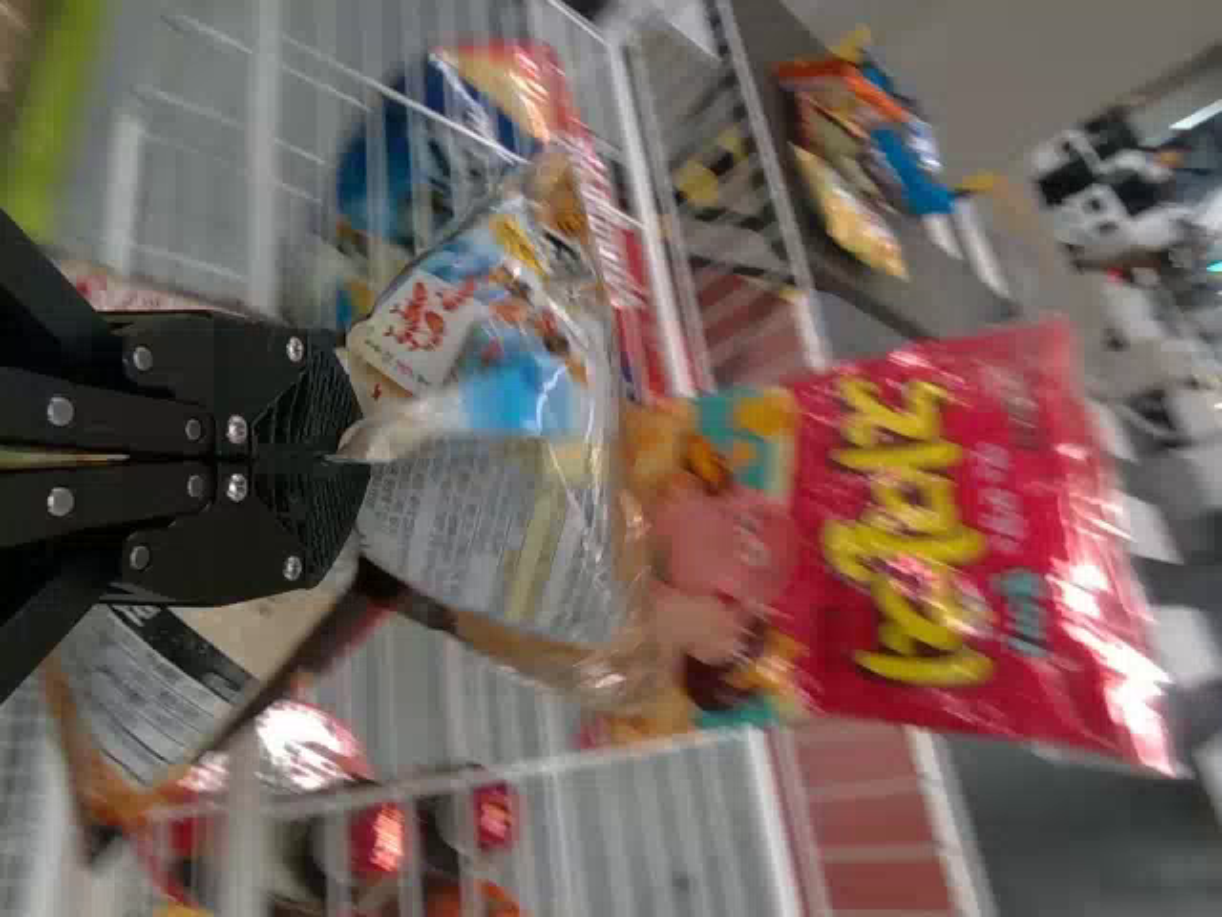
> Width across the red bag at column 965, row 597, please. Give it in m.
The red bag at column 965, row 597: about 0.137 m.
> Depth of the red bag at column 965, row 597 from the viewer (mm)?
Roughly 272 mm from the viewpoint.
